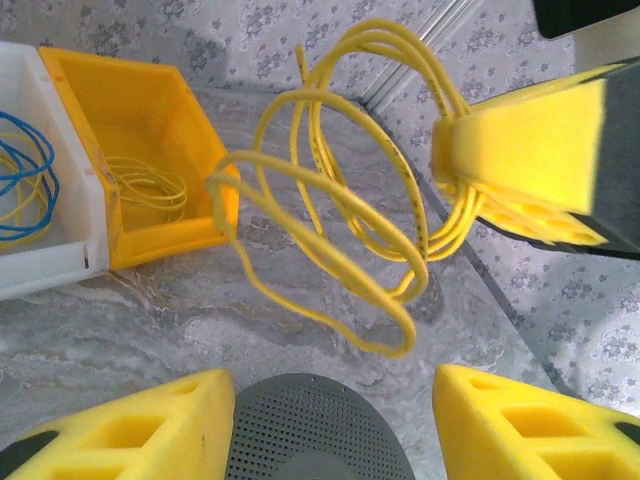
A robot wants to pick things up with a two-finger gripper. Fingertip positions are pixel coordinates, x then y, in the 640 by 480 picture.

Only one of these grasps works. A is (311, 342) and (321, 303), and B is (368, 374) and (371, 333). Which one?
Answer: A

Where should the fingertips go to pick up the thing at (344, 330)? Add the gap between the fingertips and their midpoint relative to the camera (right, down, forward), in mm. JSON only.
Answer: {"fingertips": [[308, 330], [315, 309]], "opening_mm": 29, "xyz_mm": [-14, 86, 425]}

